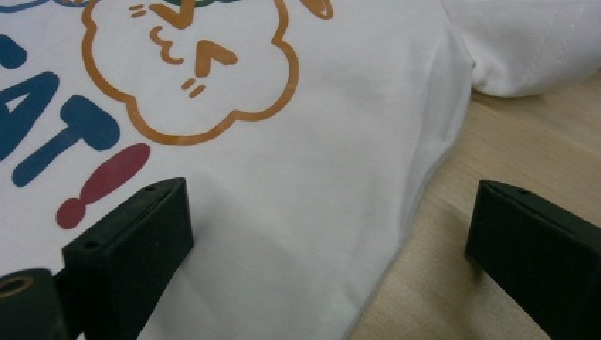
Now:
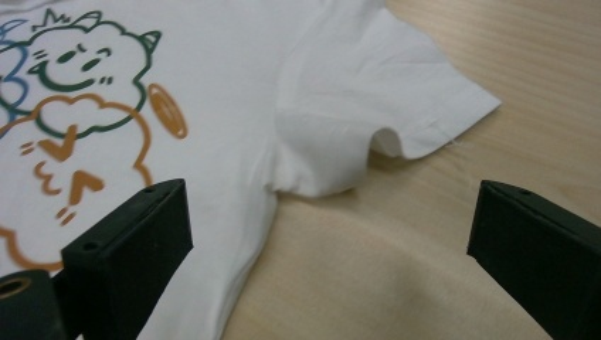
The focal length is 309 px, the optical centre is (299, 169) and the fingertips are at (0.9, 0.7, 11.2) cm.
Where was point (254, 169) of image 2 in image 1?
[433, 55]
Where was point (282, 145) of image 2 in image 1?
[463, 34]
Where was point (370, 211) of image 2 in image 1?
[570, 123]
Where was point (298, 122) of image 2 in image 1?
[491, 6]
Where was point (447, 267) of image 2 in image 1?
out of view
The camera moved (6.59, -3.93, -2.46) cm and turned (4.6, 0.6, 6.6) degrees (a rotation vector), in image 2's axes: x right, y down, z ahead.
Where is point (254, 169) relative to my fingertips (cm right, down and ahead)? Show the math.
Same point in image 1: (433, 55)
Lens distortion: small
Corrected for the turn = (433, 55) rotated by (-4.6, -0.6, -6.6) degrees = (413, 69)
Parallax in x = 413 - 254 = 159 px
Pixels from centre = 413 - 299 = 114 px
Depth = (focal length * move right - pixels from centre * move ahead) / parallax = (309 * 6.59 - 114 * (-2.46)) / 159 = (2036.31 - (-280.44)) / 159 = 2316.75 / 159 = 14.6 cm
Right of the camera = (x - centre x) * depth / focal length = (254 - 299) * 14.6 / 309 = -2.1 cm
Down from the camera = (y - centre y) * depth / focal length = (169 - 169) * 14.6 / 309 = 0.0 cm
Offset = (right, down, depth) - fingertips = (-2.1, 0.0, 14.6) - (0.9, 0.7, 11.2) = (-3.0, -0.7, 3.4) cm
Would the fingertips close on that exact spot? no
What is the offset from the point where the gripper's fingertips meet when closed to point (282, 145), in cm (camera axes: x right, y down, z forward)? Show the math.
Same point in image 1: (463, 34)
Lens distortion: small
Corrected for the turn = (463, 34) rotated by (-4.6, -0.6, -6.6) degrees = (439, 46)
Parallax in x = 439 - 282 = 157 px
Pixels from centre = 439 - 299 = 140 px
Depth = (focal length * move right - pixels from centre * move ahead) / parallax = (309 * 6.59 - 140 * (-2.46)) / 157 = (2036.31 - (-344.4)) / 157 = 2380.71 / 157 = 15.2 cm
Right of the camera = (x - centre x) * depth / focal length = (282 - 299) * 15.2 / 309 = -0.8 cm
Down from the camera = (y - centre y) * depth / focal length = (145 - 169) * 15.2 / 309 = -1.2 cm
Offset = (right, down, depth) - fingertips = (-0.8, -1.2, 15.2) - (0.9, 0.7, 11.2) = (-1.7, -1.9, 4.0) cm
Would the fingertips close on that exact spot? no
